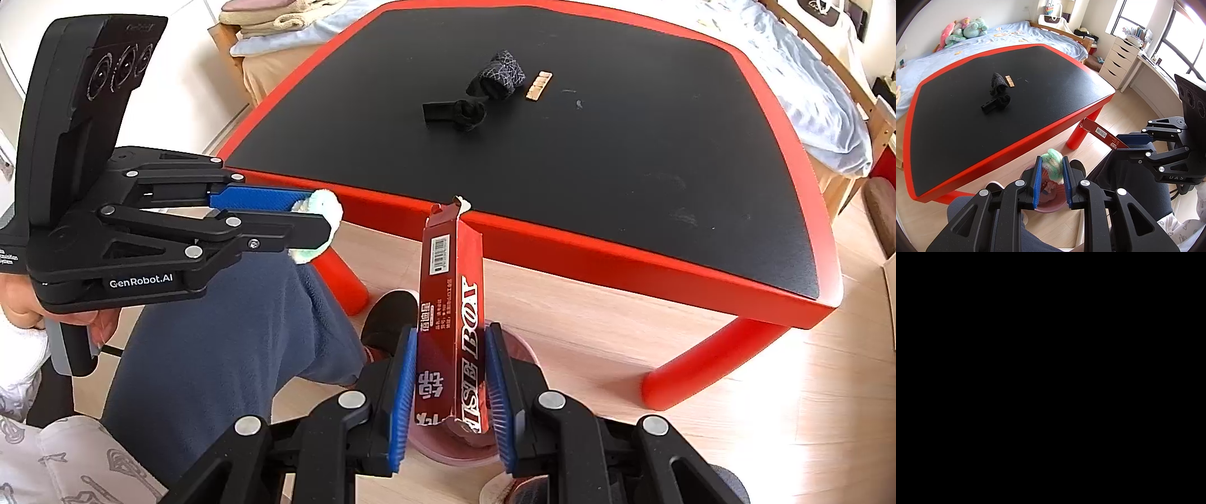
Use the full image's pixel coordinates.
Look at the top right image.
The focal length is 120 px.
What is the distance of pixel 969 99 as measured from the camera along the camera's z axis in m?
0.240

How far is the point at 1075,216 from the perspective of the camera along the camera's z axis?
1.729 ft

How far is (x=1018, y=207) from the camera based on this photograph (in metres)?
0.065

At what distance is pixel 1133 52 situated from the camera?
3.026 ft

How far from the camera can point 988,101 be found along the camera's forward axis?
249mm

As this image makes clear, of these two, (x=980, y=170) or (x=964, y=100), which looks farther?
(x=964, y=100)

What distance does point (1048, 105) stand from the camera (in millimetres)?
274

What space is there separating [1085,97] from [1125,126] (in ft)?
3.058

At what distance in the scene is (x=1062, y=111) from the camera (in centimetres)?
27.3

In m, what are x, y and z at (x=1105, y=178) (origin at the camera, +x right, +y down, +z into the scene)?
(0.154, 0.136, 0.305)

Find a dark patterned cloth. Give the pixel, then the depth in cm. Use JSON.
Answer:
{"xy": [997, 81], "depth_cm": 23.9}

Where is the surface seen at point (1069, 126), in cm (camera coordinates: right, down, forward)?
(4.3, -1.4, 29.9)

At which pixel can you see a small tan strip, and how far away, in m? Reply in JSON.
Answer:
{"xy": [1009, 81], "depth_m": 0.295}

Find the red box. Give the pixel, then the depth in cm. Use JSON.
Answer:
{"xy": [1097, 132], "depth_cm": 14.7}

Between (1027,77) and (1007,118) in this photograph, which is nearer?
(1007,118)

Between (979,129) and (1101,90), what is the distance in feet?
1.242

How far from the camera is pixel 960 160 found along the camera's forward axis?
16.3 centimetres

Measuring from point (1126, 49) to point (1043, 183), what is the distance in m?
1.606

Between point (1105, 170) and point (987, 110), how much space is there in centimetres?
34.0

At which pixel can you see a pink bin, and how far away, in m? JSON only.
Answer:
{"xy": [1049, 209], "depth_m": 0.387}

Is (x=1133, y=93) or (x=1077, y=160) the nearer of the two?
(x=1077, y=160)
